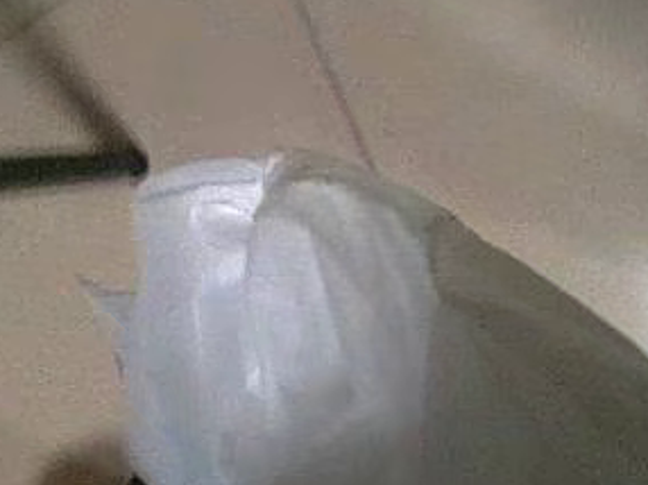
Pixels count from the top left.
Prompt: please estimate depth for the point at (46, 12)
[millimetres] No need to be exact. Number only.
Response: 731

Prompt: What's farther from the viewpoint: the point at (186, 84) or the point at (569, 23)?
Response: point at (186, 84)

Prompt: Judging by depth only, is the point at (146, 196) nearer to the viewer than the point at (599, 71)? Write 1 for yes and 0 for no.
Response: 1

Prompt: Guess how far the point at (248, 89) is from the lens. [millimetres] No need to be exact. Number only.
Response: 679

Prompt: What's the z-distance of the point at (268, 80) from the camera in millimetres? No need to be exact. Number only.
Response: 673

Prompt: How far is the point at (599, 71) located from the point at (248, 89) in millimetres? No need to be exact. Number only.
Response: 246

